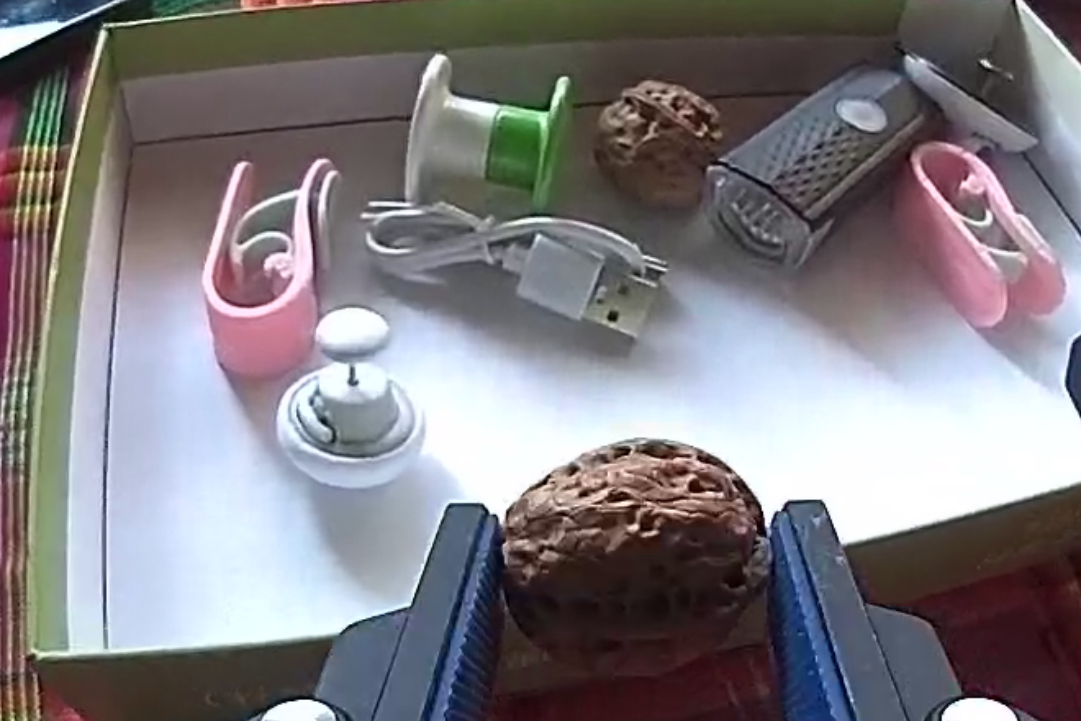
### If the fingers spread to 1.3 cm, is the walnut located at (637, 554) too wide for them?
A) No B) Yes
B)

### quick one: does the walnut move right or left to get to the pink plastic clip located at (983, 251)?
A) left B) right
B)

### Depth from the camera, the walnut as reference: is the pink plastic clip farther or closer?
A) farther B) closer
A)

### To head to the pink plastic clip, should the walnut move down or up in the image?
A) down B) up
B)

